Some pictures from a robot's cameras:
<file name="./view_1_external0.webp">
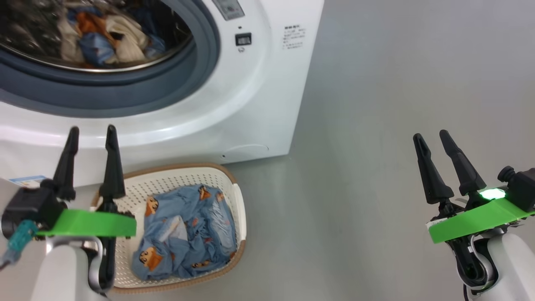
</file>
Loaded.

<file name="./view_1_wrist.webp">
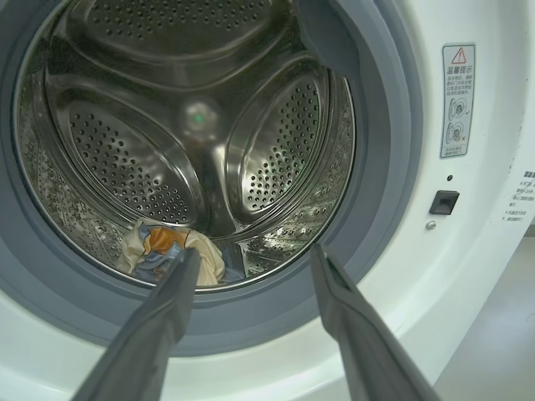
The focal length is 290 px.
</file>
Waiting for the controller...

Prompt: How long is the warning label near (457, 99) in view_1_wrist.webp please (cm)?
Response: 7

